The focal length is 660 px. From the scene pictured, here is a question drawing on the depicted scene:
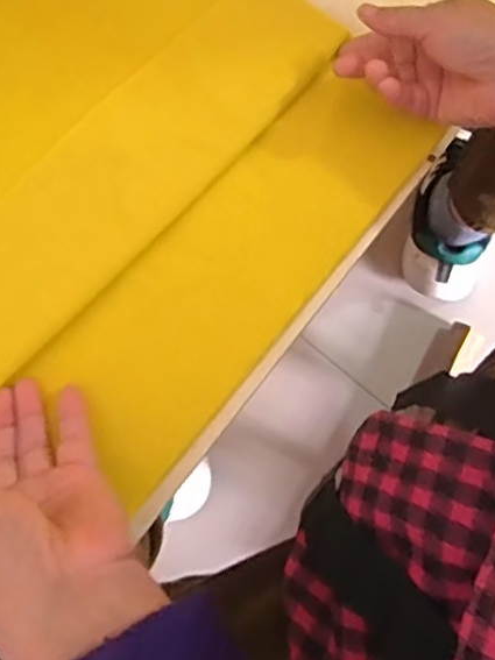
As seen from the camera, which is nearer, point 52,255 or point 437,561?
point 437,561

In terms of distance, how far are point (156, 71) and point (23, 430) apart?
9.29 inches

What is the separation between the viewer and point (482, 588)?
0.254 metres

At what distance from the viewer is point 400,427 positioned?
355mm

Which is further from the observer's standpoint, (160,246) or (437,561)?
(160,246)

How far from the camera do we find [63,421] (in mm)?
389

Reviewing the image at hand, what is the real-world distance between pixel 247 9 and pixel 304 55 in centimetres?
5.6

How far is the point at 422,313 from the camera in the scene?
825 millimetres

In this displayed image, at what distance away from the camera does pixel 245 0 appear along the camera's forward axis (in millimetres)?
427

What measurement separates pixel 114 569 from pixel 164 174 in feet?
0.737

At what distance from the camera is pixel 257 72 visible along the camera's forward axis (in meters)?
0.416

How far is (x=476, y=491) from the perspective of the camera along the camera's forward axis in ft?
1.018

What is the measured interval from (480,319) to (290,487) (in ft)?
0.934

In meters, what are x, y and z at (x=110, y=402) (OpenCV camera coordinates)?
(-0.078, 0.035, 0.400)

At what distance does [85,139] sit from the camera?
426 millimetres

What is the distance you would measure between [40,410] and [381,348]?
51.1 cm

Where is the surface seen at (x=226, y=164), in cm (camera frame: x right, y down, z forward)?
(-1.4, -10.9, 41.8)

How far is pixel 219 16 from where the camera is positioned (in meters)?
0.425

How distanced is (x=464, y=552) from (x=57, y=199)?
29.6 cm

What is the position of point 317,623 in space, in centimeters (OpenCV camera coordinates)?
(3.6, 14.1, 39.2)
